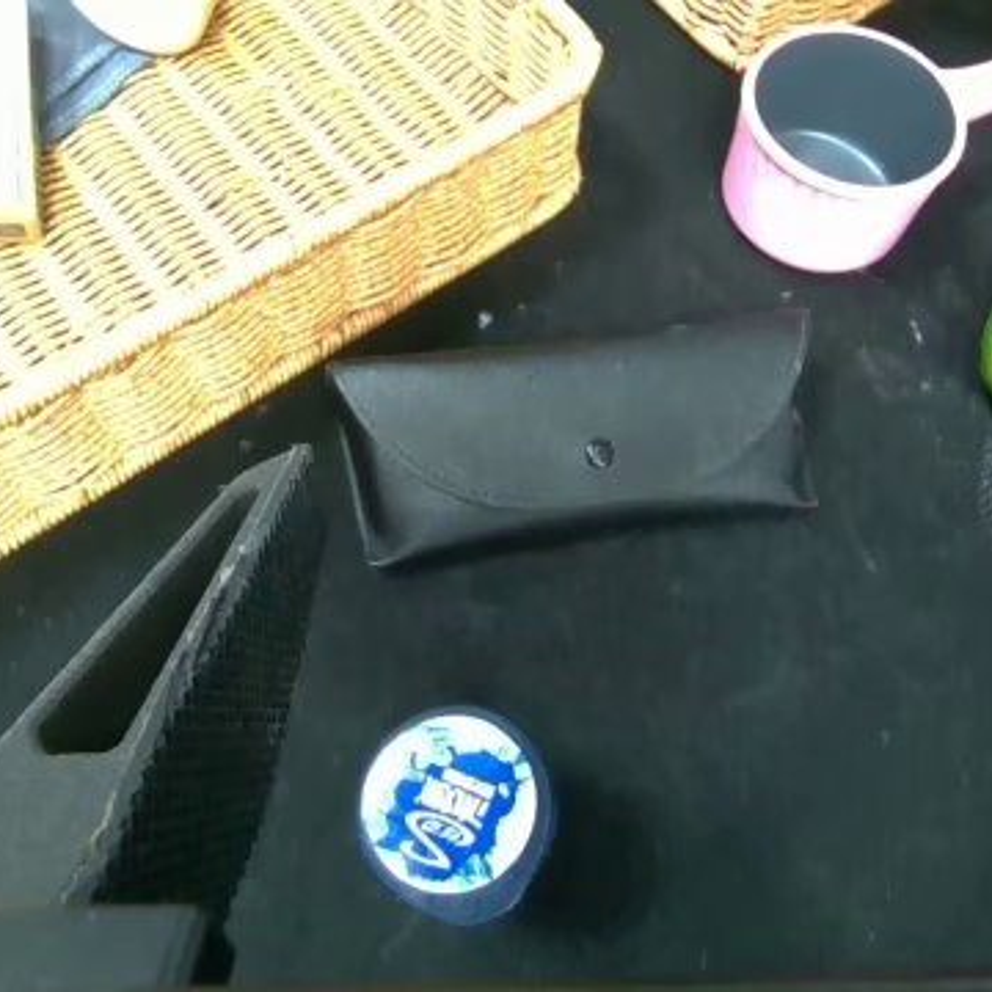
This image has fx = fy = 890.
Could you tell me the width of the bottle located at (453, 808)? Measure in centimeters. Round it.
5

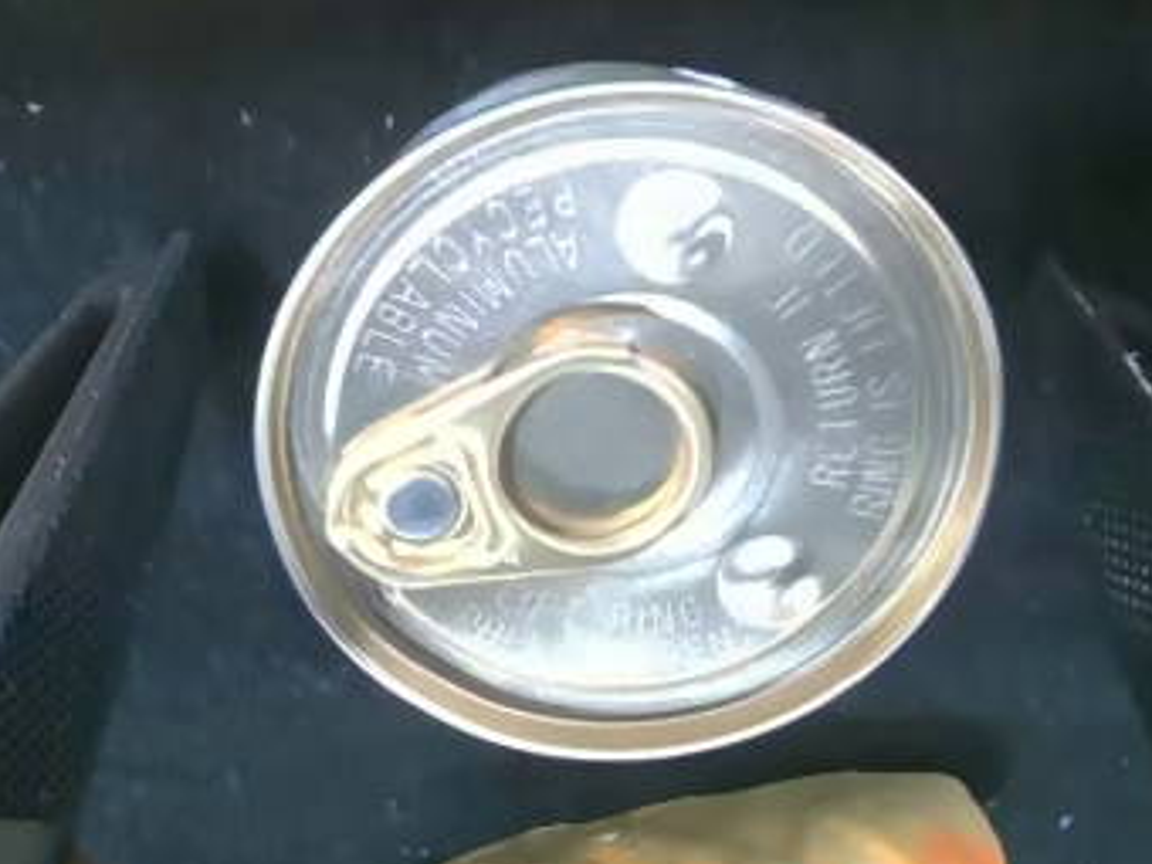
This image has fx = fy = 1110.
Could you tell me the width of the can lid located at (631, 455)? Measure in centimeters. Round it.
7

